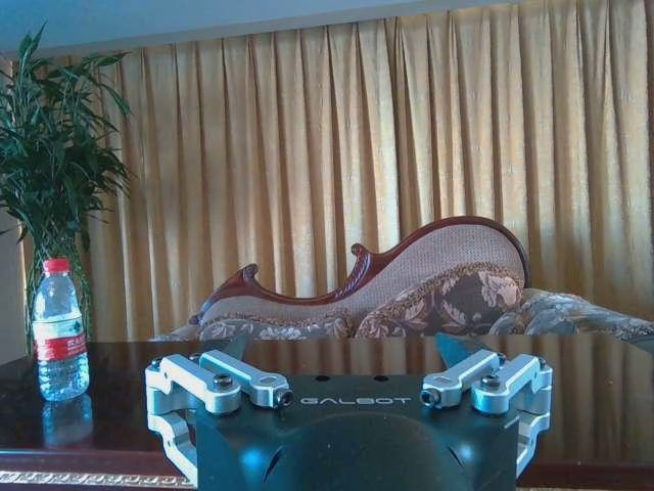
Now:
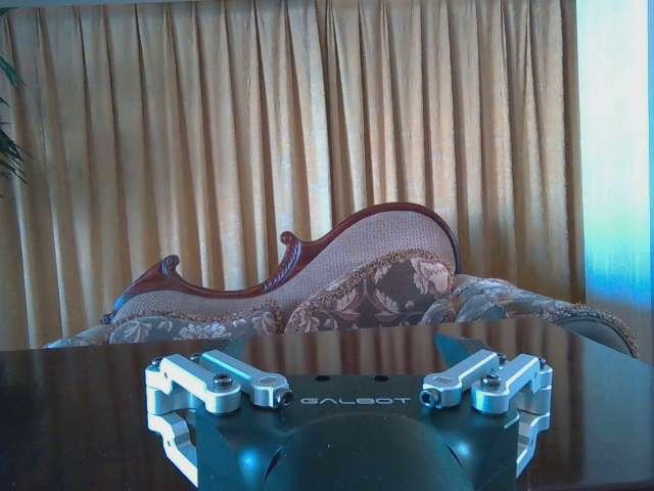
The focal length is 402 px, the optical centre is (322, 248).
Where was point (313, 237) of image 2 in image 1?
[381, 249]
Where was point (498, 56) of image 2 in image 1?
[573, 66]
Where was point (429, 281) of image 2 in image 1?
[497, 295]
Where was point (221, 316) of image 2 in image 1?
[296, 321]
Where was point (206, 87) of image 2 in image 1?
[283, 109]
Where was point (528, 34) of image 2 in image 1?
[608, 40]
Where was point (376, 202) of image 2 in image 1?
[443, 215]
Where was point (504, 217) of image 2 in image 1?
[579, 231]
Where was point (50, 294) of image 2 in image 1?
[145, 295]
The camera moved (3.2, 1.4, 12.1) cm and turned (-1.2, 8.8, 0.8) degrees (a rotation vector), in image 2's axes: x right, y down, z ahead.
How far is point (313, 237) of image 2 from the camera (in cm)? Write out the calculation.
Match in image 1: (381, 249)
Lens distortion: small
With the camera's turn undone = (381, 249) rotated by (1.2, -8.8, -0.8) degrees = (319, 240)
Disparity in x = 319 - 313 = 6 px, too small to triangulate
Depth ≈ 243.3 cm
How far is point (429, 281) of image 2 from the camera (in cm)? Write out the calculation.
Match in image 1: (497, 295)
Lens distortion: small
With the camera's turn undone = (497, 295) rotated by (1.2, -8.8, -0.8) degrees = (428, 282)
Disparity in x = 428 - 429 = -1 px, too small to triangulate
Depth ≈ 162.2 cm
